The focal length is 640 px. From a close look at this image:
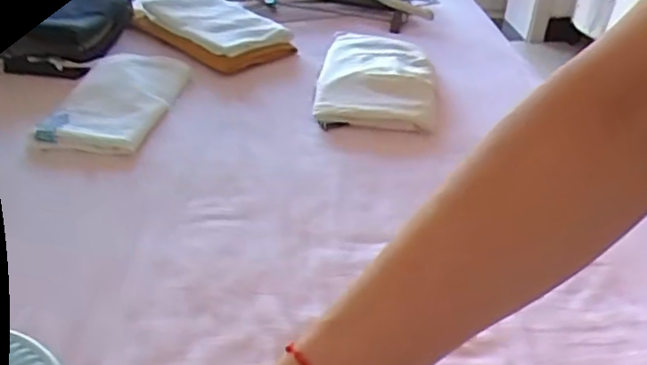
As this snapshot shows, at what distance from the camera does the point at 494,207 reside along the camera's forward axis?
0.295 m

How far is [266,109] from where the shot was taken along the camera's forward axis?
3.143 ft

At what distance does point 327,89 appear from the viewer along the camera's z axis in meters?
0.920

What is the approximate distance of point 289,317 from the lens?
1.984 feet

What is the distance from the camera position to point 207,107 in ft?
2.984

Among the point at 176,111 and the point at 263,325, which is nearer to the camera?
the point at 263,325

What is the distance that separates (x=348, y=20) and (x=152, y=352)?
0.815 m

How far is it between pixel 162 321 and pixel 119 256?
0.103m

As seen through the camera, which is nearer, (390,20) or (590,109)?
(590,109)

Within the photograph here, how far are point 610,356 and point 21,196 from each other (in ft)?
1.954

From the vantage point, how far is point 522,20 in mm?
2466

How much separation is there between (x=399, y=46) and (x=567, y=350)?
1.991 ft

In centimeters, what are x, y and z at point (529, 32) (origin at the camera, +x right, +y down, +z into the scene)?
(81.3, -59.0, 253.4)

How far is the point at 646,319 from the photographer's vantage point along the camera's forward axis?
0.631m

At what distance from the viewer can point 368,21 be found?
3.932 ft

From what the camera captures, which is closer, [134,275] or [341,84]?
[134,275]

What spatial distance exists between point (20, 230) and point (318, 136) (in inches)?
15.83

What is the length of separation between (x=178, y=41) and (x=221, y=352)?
2.138 ft

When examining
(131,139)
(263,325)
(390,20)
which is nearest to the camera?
(263,325)

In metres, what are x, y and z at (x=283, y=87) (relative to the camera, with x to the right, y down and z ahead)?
(-0.064, -0.151, 1.032)

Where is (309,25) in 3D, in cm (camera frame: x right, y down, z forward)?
(-2.6, -29.4, 120.8)

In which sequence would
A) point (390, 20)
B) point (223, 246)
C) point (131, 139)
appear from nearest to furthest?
point (223, 246) < point (131, 139) < point (390, 20)

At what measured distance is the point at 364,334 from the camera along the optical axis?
0.297 metres
